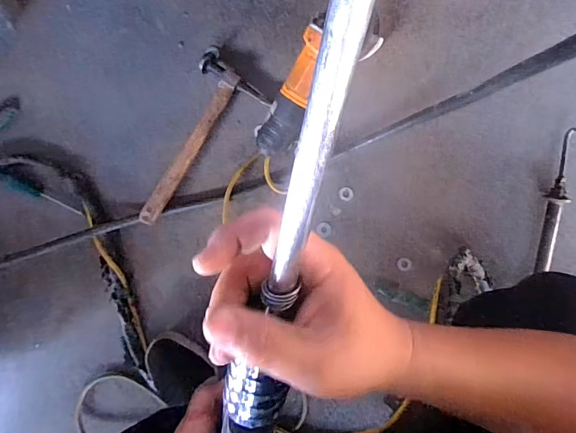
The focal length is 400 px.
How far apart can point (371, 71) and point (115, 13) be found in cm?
47.4

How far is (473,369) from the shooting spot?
262 millimetres

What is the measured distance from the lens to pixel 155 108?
2.468 ft

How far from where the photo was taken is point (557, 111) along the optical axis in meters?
0.57

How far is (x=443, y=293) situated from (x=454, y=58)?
0.39 metres

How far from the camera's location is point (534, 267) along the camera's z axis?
1.932 feet

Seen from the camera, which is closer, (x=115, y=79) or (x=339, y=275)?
(x=339, y=275)

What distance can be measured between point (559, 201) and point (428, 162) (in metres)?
0.21

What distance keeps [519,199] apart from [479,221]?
0.242 ft

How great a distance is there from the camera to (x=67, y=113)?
776mm

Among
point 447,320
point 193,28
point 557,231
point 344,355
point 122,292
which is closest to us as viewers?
point 344,355

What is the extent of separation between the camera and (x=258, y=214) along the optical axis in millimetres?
227

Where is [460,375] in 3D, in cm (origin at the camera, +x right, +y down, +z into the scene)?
(11.8, 10.8, 26.1)

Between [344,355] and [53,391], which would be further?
[53,391]

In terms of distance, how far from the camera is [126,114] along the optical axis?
30.03 inches

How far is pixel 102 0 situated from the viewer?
2.469 ft

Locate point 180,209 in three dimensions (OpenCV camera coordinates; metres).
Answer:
(-0.187, -0.015, 0.749)

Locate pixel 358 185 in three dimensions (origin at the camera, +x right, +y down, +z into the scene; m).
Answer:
(0.125, -0.054, 0.675)

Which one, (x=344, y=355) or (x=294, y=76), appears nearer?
(x=344, y=355)

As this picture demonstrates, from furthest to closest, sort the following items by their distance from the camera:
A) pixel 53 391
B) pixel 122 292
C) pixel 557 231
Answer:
pixel 53 391 > pixel 122 292 > pixel 557 231

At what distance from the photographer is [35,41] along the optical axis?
76.6 cm

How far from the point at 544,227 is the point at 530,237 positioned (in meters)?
0.03

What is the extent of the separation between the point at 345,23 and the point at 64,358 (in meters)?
0.92
